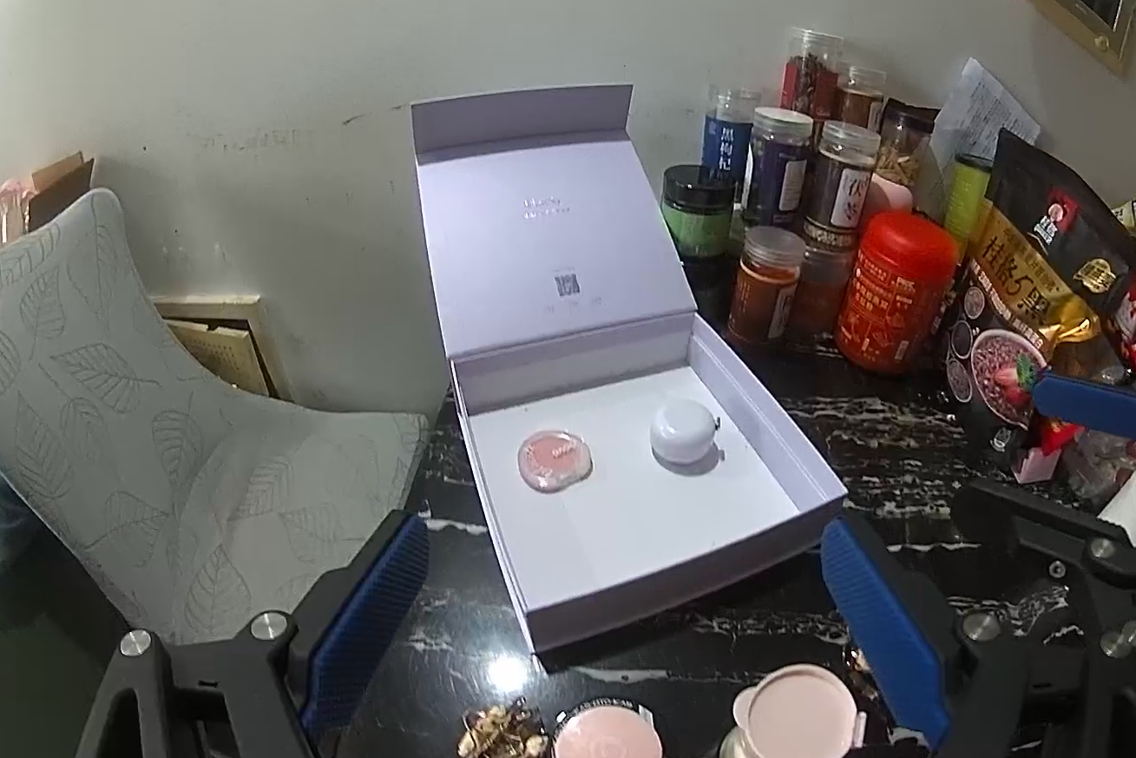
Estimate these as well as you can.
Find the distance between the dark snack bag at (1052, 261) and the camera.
around 361 millimetres
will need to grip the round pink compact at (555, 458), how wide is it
around 56 millimetres
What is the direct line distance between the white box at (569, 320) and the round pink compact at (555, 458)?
around 118 millimetres
